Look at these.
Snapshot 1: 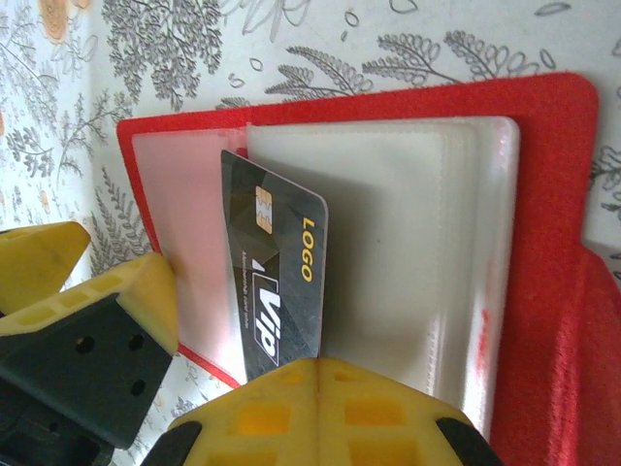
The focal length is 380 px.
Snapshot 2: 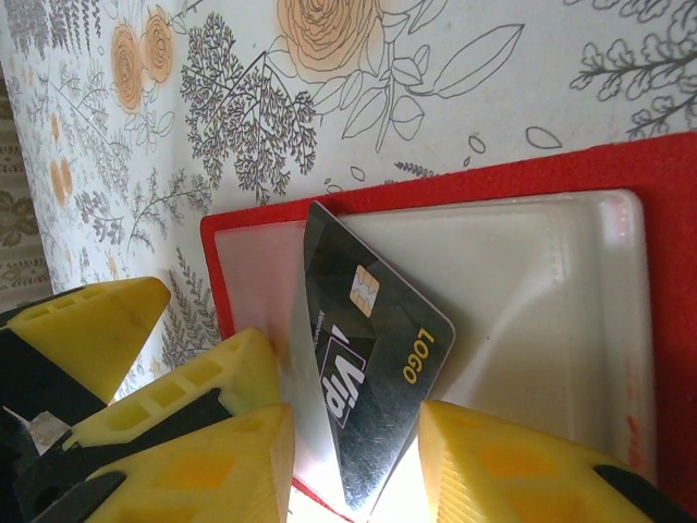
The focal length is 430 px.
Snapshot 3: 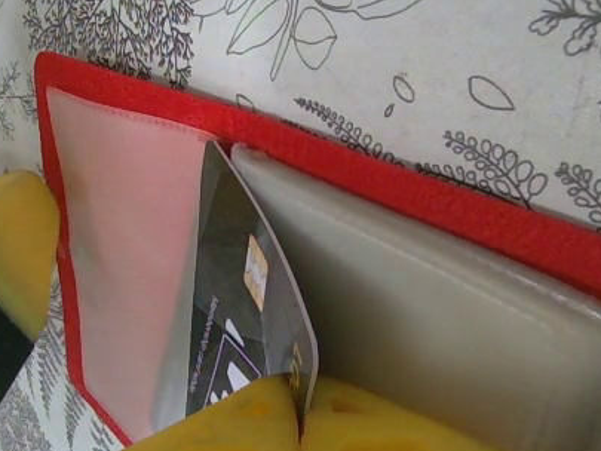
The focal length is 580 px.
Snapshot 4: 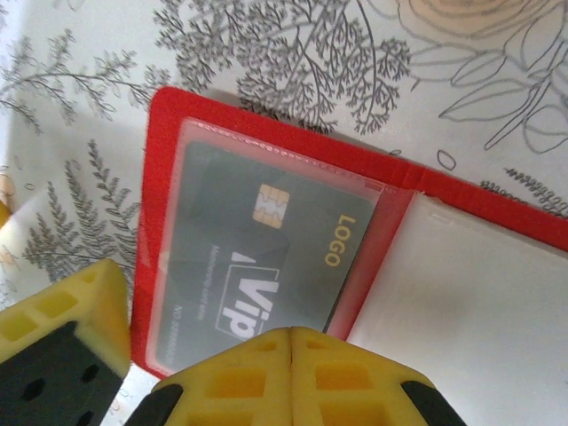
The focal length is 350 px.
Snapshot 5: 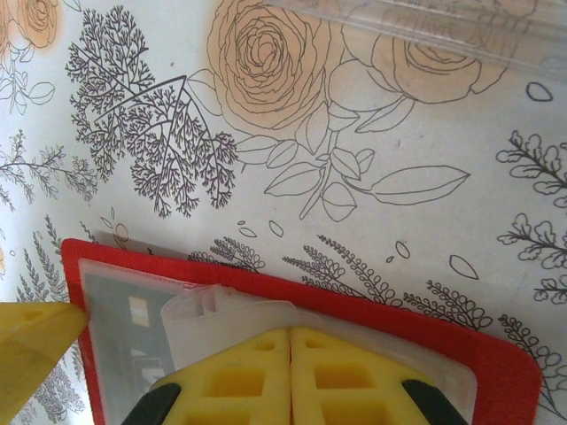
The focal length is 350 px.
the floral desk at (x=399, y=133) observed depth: 3 inches.
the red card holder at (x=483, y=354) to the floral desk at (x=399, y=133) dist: 2 inches.
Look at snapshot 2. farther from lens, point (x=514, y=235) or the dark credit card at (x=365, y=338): The dark credit card at (x=365, y=338).
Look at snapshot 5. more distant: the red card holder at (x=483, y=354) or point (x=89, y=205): Point (x=89, y=205).
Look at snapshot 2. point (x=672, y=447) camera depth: 3 inches.
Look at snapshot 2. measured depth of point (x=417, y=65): 4 inches.
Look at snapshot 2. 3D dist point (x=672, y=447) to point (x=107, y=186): 12 inches.
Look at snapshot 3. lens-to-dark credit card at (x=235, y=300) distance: 4 inches.
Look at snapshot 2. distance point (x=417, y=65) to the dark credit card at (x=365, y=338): 3 inches.
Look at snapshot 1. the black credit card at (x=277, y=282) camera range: 4 inches.
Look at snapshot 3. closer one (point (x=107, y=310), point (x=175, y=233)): Point (x=175, y=233).
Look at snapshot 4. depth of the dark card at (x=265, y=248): 4 inches.
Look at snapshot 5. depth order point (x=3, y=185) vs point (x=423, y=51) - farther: Point (x=3, y=185).
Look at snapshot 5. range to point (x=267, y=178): 4 inches.
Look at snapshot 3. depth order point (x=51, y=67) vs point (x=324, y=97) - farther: Point (x=51, y=67).
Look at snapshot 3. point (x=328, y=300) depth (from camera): 4 inches.
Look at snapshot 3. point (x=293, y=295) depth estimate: 4 inches.
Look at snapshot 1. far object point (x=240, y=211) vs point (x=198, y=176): Point (x=198, y=176).
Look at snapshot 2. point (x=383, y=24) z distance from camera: 4 inches.
